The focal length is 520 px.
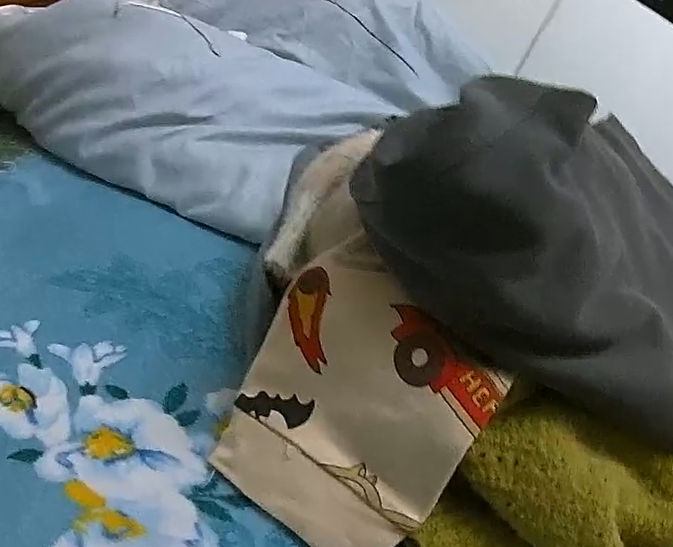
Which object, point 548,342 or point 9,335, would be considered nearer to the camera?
point 548,342

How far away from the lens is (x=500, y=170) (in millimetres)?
197

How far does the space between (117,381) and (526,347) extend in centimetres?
21.6

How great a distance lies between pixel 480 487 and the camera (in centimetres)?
21.5

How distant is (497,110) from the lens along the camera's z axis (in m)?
0.209

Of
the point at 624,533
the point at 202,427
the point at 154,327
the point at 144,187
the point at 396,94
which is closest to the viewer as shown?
the point at 624,533

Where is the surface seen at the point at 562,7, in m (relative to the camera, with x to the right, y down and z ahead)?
(0.577, -0.796, 1.240)

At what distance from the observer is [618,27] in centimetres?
119.8

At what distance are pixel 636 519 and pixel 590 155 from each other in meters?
0.201

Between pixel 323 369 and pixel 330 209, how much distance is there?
0.390 feet

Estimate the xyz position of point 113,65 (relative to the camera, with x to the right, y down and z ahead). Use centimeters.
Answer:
(-20.9, -20.9, 43.7)

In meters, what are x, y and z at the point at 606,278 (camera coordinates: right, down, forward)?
(0.123, -0.004, 0.220)

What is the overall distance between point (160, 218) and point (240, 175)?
7.4 centimetres

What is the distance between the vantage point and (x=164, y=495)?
225mm

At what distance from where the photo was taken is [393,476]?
0.221m

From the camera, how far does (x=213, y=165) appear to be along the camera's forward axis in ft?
1.431

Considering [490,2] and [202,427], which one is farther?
[490,2]

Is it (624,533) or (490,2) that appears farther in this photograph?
(490,2)

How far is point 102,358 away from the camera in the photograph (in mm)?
283

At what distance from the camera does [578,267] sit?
206mm

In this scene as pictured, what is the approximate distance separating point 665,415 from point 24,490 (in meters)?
0.309

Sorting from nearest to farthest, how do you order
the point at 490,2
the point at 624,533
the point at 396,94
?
the point at 624,533, the point at 396,94, the point at 490,2

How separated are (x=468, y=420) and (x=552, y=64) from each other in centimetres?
141.4
